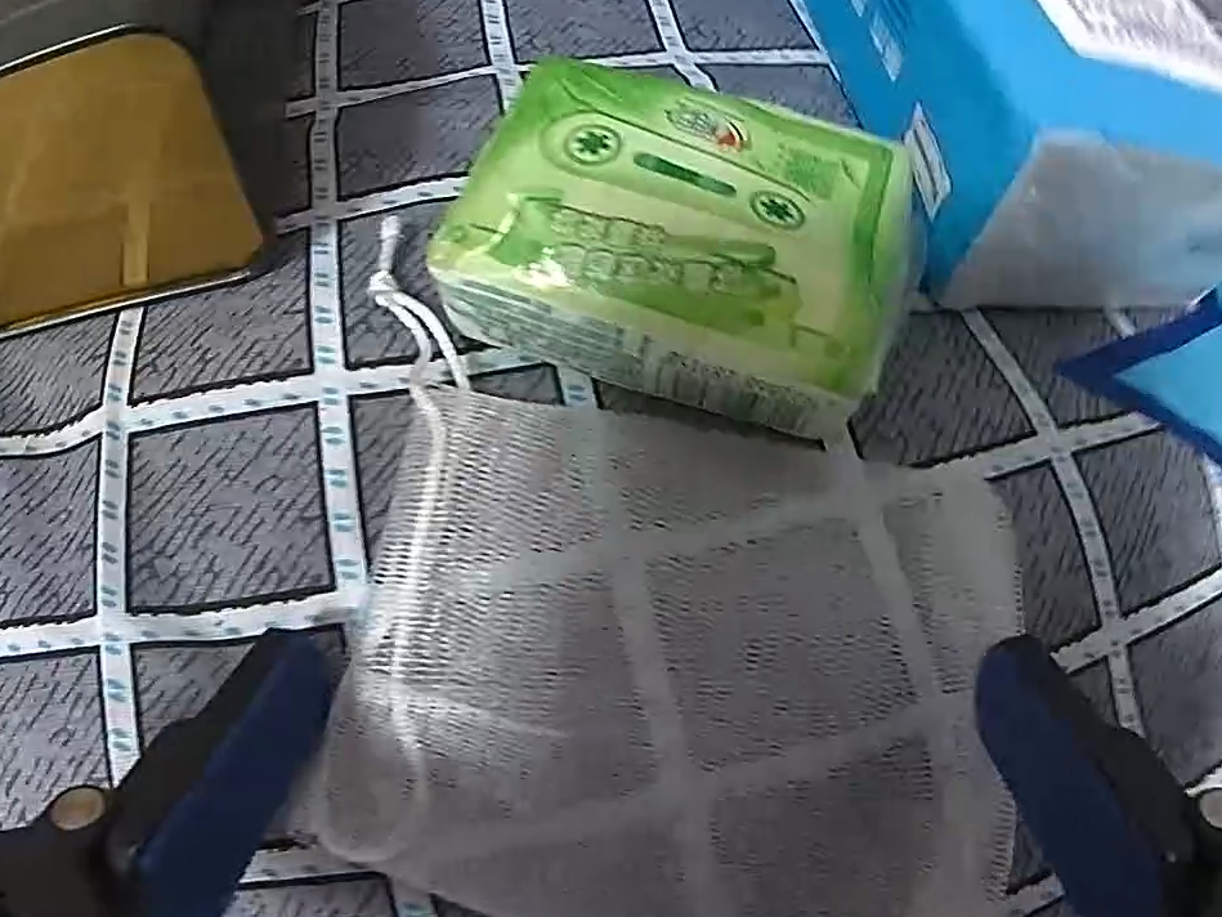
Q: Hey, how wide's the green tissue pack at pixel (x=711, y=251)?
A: Roughly 7.5 centimeters.
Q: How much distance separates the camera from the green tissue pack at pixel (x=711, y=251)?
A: The camera is 12.0 centimeters from the green tissue pack at pixel (x=711, y=251).
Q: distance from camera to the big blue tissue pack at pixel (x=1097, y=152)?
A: It's about 11.1 centimeters away.
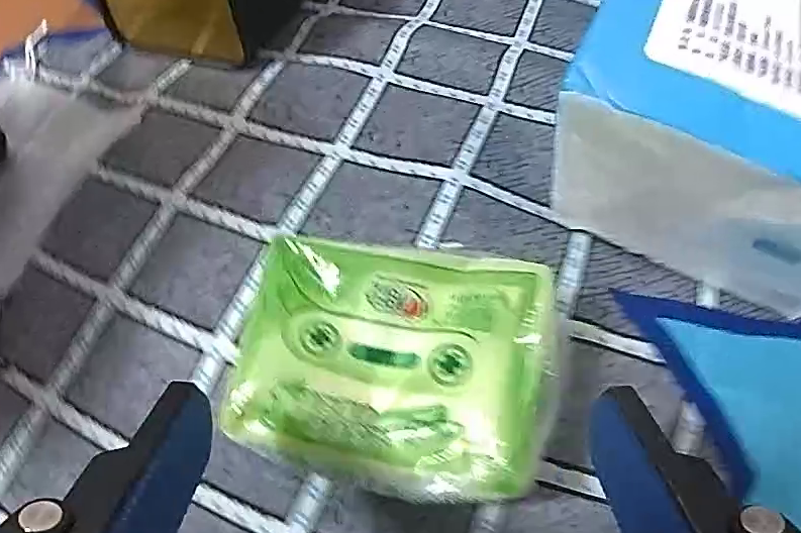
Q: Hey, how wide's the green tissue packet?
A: Roughly 7.3 centimeters.
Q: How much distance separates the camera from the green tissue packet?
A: The camera is 13.3 centimeters from the green tissue packet.
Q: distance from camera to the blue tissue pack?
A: It's about 13.9 centimeters away.
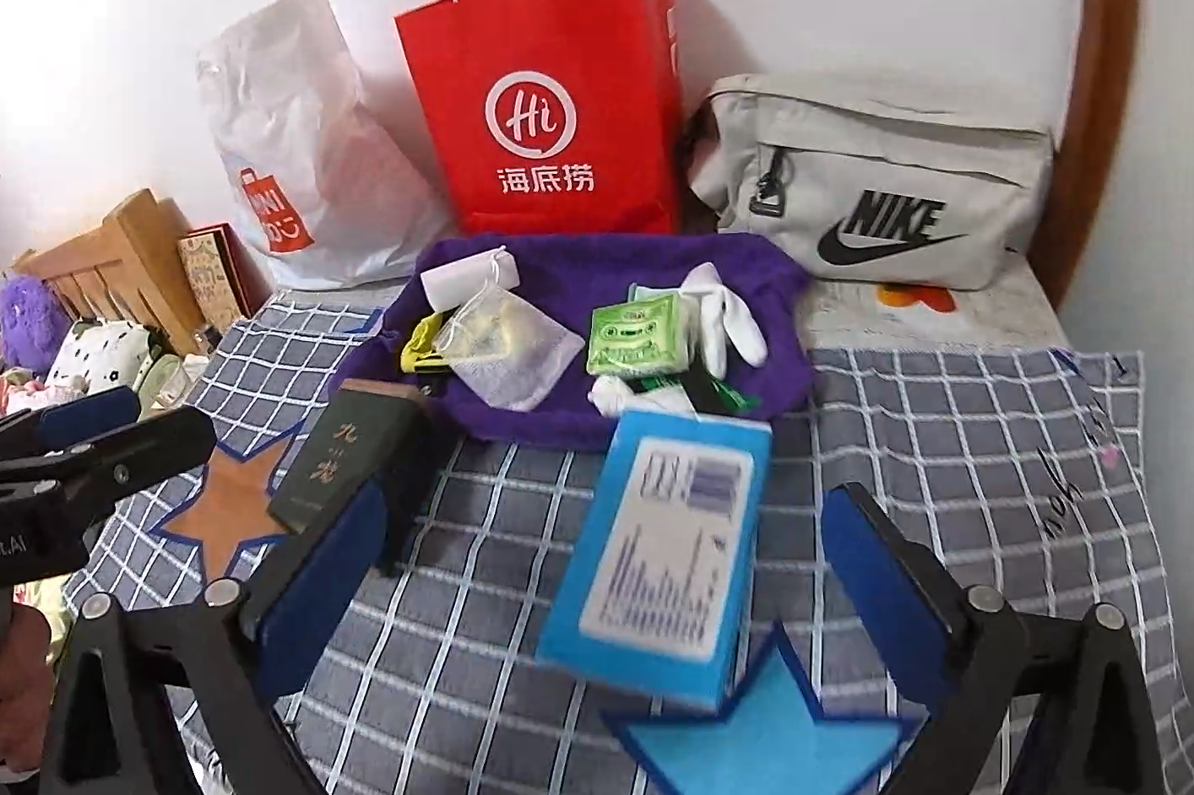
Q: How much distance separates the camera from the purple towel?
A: The camera is 49.0 centimeters from the purple towel.
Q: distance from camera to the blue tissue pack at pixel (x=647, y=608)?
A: It's about 21.8 centimeters away.
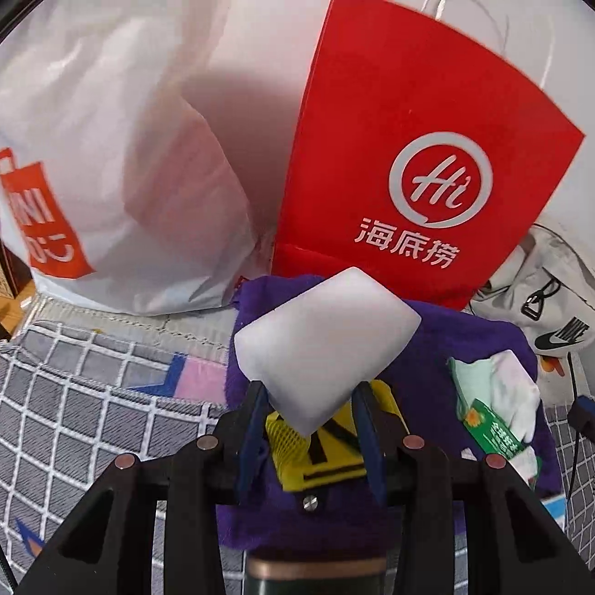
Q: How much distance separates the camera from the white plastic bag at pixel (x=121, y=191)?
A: The camera is 10.1 centimeters from the white plastic bag at pixel (x=121, y=191).
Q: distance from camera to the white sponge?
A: It's about 11.4 centimeters away.
